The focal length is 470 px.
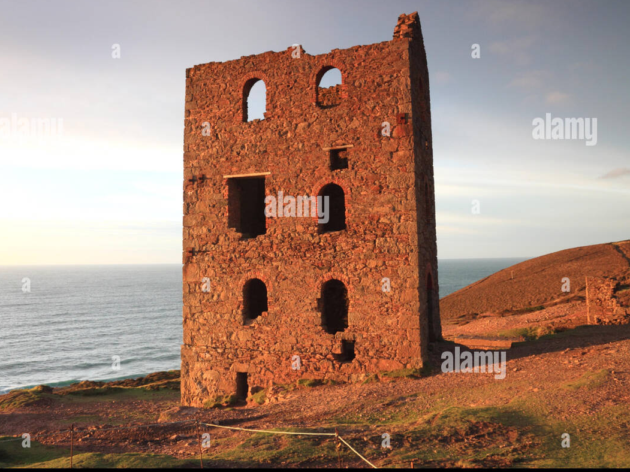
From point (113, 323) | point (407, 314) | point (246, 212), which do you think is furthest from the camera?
point (113, 323)

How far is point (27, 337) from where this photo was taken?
188 ft

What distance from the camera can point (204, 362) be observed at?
15772 millimetres

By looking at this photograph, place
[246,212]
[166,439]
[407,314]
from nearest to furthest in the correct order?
1. [166,439]
2. [407,314]
3. [246,212]

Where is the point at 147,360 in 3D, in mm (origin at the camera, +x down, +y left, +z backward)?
(12074, 16274, -45447)

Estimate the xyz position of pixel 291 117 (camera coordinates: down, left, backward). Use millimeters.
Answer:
(-3914, 797, -15529)

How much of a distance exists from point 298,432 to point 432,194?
11233 millimetres

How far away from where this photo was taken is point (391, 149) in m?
14.5

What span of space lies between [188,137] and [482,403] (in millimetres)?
12440

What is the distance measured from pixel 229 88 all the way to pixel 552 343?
14179 millimetres

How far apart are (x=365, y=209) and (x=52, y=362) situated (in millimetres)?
42478

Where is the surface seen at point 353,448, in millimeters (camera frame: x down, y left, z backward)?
(3388, -614, -7571)

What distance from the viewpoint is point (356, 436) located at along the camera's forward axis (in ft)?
28.6

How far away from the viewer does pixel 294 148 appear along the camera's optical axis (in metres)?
15.4

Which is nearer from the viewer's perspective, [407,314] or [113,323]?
[407,314]

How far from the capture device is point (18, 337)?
187 ft

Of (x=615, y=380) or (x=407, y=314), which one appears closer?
(x=615, y=380)

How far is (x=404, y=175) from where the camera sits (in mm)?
14317

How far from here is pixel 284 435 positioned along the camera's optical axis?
30.0 ft

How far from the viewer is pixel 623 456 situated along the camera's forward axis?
7.16 metres

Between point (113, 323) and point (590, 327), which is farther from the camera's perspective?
point (113, 323)

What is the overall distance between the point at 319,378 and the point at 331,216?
598 cm

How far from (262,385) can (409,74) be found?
1069 centimetres
